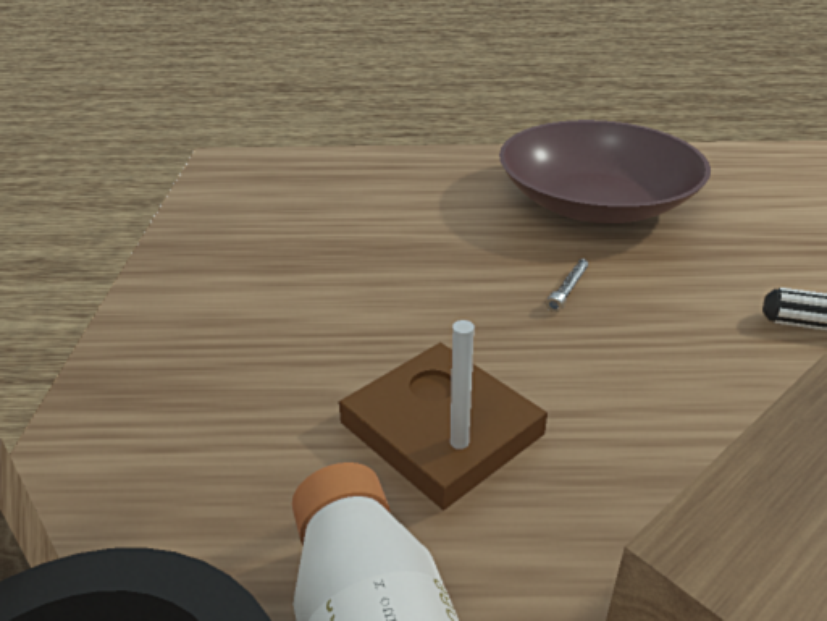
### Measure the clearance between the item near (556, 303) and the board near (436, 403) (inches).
2.6 inches

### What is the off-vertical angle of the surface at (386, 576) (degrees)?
80 degrees

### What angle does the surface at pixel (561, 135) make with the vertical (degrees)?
35 degrees

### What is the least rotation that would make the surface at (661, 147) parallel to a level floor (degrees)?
54 degrees

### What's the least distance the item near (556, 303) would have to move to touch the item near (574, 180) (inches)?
1.2 inches

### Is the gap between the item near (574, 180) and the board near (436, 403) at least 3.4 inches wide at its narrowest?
yes

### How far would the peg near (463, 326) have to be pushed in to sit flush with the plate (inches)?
2.2 inches

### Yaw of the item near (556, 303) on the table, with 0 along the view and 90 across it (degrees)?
30 degrees

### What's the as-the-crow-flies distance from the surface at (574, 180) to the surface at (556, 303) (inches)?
5.6 inches

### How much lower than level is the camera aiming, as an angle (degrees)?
36 degrees

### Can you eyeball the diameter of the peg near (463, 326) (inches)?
0.3 inches

